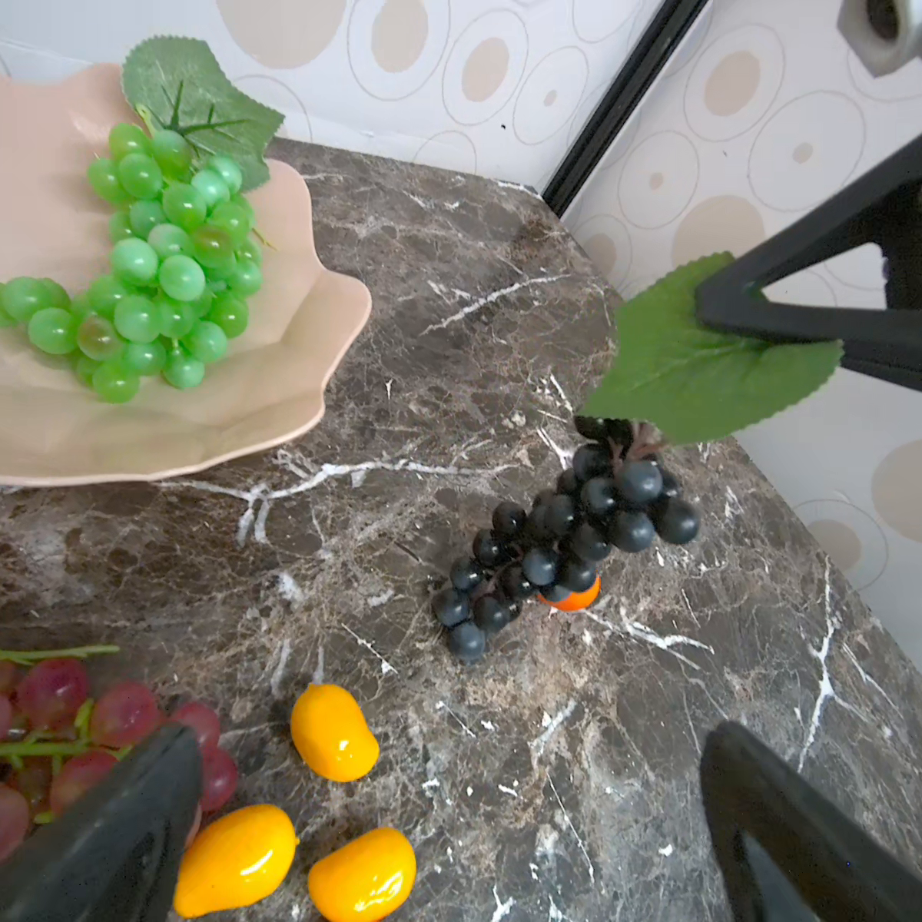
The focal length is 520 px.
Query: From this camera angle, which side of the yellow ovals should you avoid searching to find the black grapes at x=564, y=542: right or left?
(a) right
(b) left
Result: b
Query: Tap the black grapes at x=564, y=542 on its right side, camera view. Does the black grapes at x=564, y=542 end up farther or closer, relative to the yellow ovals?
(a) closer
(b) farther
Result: a
